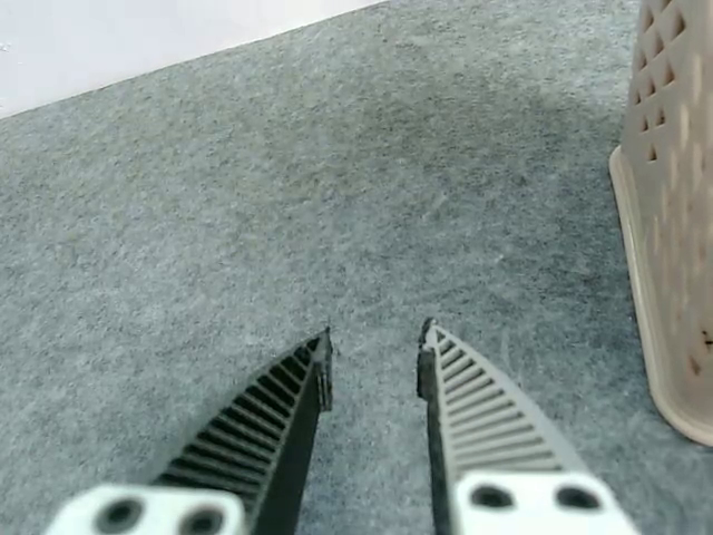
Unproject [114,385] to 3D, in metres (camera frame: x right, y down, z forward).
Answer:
(-0.115, 0.056, 0.241)

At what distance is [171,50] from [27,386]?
29.9 centimetres

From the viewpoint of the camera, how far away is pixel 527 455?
0.284 feet

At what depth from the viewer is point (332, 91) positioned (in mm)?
339

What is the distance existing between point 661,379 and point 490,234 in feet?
0.297

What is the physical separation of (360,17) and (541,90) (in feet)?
0.583

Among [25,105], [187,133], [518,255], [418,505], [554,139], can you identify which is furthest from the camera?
[25,105]

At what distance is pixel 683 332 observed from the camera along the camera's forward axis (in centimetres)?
15.3

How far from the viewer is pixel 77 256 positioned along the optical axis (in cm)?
30.9

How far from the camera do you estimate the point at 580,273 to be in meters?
0.207

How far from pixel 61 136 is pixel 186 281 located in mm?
236

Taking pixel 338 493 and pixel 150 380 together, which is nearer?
pixel 338 493

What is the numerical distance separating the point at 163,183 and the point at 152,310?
0.104m

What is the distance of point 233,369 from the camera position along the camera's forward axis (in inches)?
8.95

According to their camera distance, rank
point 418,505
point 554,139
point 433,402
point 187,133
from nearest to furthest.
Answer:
point 433,402, point 418,505, point 554,139, point 187,133

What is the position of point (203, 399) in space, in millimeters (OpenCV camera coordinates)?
(-67, 58, 222)

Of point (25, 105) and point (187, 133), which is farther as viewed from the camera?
point (25, 105)

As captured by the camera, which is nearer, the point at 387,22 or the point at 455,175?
the point at 455,175

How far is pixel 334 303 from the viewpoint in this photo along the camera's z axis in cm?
23.3

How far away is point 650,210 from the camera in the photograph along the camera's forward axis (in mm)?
185

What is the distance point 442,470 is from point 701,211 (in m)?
0.103

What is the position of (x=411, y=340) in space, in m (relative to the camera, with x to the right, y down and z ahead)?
(0.023, 0.031, 0.210)

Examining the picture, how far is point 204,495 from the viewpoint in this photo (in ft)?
0.253
